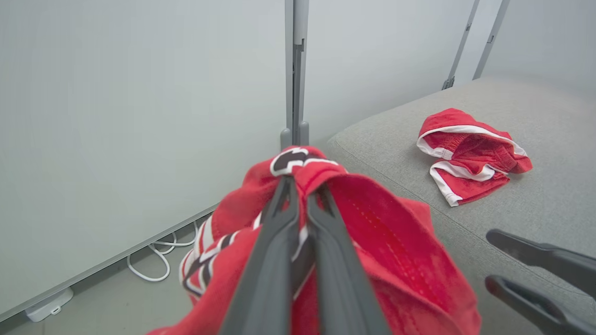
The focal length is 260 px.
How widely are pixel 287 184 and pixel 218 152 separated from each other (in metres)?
0.641

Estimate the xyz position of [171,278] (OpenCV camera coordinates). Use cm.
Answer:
(-33.0, 29.1, 68.1)

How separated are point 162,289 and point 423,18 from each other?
50.86 inches

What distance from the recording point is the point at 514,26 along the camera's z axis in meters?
1.056

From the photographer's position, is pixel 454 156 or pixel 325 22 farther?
pixel 325 22

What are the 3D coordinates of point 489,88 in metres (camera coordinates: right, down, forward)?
(0.640, -0.264, 0.804)

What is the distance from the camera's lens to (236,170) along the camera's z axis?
774mm

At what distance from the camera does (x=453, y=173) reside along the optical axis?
1.424ft

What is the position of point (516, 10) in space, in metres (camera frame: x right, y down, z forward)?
(0.967, -0.699, 1.025)

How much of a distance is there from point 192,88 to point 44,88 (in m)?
0.248

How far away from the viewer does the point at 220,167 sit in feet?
2.398

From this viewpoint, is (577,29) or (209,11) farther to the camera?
(577,29)

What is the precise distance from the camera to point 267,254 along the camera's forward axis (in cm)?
6.9

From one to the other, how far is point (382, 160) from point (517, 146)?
0.780ft

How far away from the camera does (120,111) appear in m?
0.502

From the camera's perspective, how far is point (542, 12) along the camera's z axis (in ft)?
3.115

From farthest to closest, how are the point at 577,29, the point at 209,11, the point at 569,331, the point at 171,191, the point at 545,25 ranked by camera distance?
the point at 545,25 > the point at 577,29 > the point at 171,191 > the point at 209,11 > the point at 569,331

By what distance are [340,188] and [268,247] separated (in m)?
0.044

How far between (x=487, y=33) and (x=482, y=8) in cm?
12.2

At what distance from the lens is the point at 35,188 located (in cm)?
47.0

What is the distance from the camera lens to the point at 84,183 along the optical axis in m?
0.522

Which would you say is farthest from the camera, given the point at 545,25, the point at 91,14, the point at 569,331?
the point at 545,25

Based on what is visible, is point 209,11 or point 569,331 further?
point 209,11
